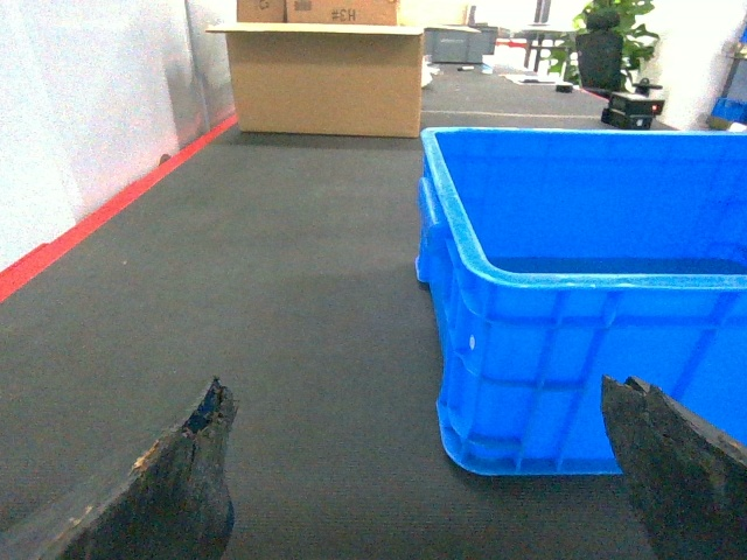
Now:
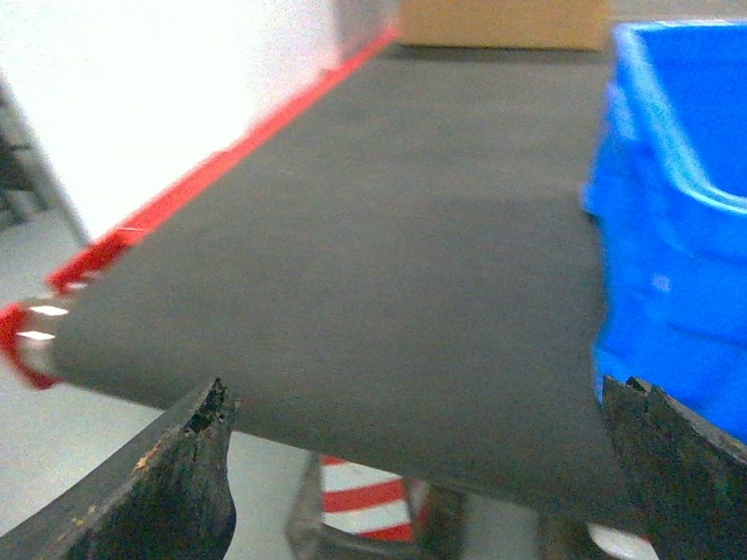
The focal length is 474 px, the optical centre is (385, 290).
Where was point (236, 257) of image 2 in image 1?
[68, 359]
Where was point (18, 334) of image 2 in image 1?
out of view
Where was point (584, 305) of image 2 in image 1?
[425, 365]
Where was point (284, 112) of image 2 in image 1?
[118, 199]
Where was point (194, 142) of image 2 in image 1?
[9, 236]
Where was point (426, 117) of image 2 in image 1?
[269, 200]
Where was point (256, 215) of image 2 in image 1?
[90, 311]
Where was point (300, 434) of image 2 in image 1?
hidden
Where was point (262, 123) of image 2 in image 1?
[93, 211]
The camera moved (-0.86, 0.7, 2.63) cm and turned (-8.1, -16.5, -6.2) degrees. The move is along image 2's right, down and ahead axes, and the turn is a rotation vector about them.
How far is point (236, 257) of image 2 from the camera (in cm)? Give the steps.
Same point in image 1: (68, 359)
Lens distortion: small
Corrected for the turn = (68, 359) rotated by (8.1, 16.5, 6.2) degrees = (237, 264)
Shift in y = 264 - 257 = 7 px, too small to triangulate
Depth ~ 50.2 cm
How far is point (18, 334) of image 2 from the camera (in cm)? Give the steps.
Same point in image 1: out of view, so can't triangulate
Depth ~ 43.8 cm
